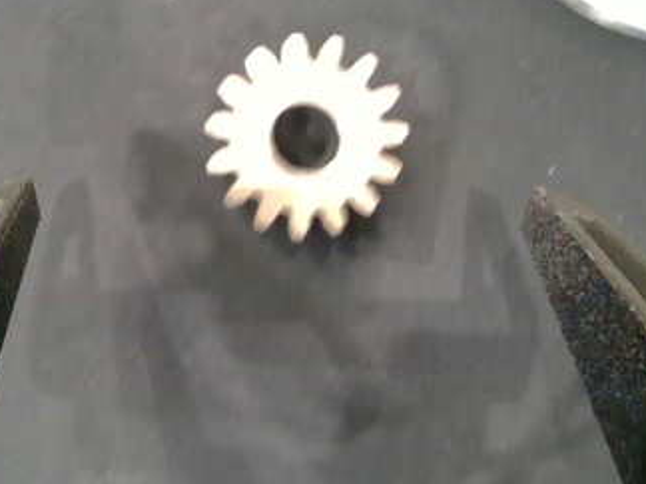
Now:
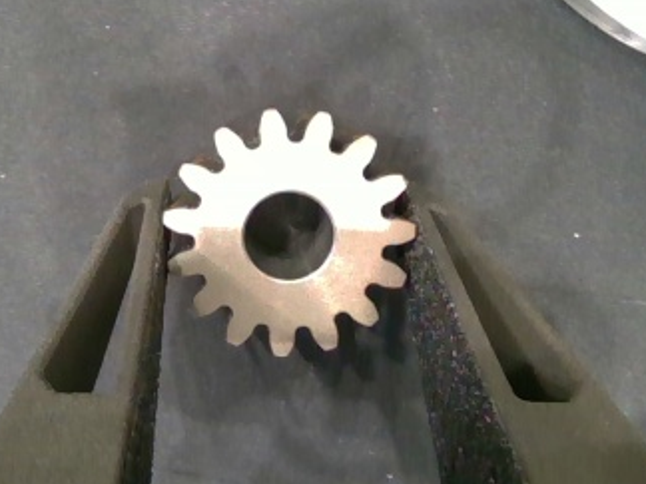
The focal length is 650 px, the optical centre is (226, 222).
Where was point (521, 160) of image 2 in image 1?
[504, 109]
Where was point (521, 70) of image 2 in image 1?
[503, 36]
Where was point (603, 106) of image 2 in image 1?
[569, 66]
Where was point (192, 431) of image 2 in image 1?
[234, 337]
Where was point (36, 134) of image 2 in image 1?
[112, 85]
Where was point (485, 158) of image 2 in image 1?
[475, 107]
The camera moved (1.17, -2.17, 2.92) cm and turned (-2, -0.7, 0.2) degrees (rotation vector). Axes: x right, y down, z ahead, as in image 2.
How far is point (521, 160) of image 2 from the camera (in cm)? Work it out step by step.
Match in image 1: (504, 109)
Lens distortion: small
Without the rotation = (504, 109) rotated by (2, 0.7, -0.2) degrees = (515, 84)
Parallax in y = 84 - 160 = -76 px
Pixels from centre = 84 - 222 = -138 px
Depth = (focal length * move down - pixels from centre * move ahead) / parallax = (650 * (-2.17) - (-138) * 2.92) / (-76) = (-1410.5 - (-402.96)) / (-76) = -1007.54 / (-76) = 13.3 cm
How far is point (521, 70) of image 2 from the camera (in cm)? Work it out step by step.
Match in image 1: (503, 36)
Lens distortion: small
Without the rotation = (503, 36) rotated by (2, 0.7, -0.2) degrees = (515, 9)
Parallax in y = 9 - 70 = -61 px
Pixels from centre = 9 - 222 = -213 px
Depth = (focal length * move down - pixels from centre * move ahead) / parallax = (650 * (-2.17) - (-213) * 2.92) / (-61) = (-1410.5 - (-621.96)) / (-61) = -788.54 / (-61) = 12.9 cm
